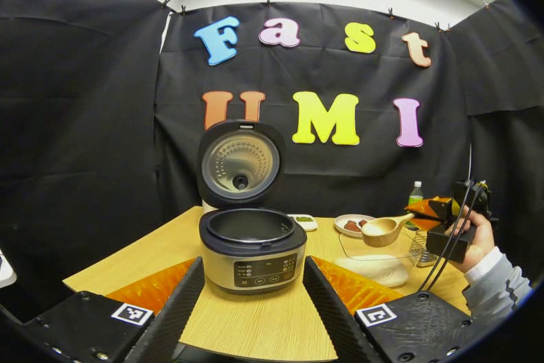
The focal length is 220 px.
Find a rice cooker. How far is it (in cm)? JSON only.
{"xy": [262, 250], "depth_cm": 36.0}
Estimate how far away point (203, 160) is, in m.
0.481
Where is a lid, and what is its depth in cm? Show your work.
Pixel: (240, 144)
Endpoints: (197, 164), (281, 164)
Size in the image = 281 - 197 = 84 px
Physical size: about 20.1 cm
Distance from the camera = focal length * physical size / size in the image = 220 * 20.1 / 84 = 52.6 cm
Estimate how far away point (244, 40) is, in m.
1.023
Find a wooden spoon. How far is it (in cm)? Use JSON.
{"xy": [381, 231], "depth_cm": 40.6}
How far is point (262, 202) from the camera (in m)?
0.558
